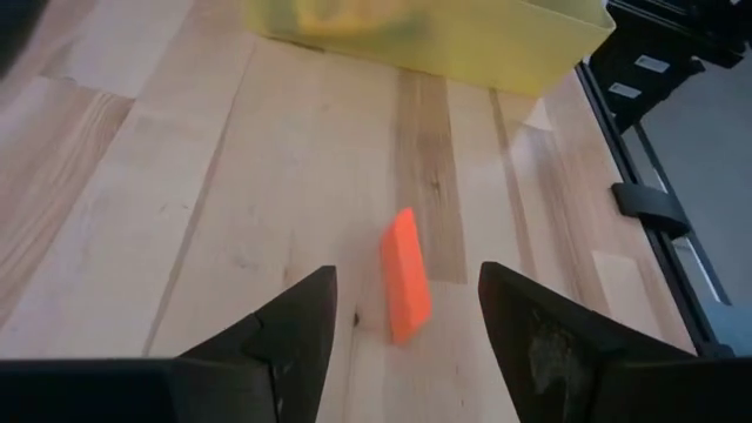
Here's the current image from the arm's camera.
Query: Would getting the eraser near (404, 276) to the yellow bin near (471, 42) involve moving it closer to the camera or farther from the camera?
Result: Farther.
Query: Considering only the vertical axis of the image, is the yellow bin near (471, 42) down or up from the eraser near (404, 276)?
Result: Up.
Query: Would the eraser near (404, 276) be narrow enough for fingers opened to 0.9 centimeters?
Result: No.
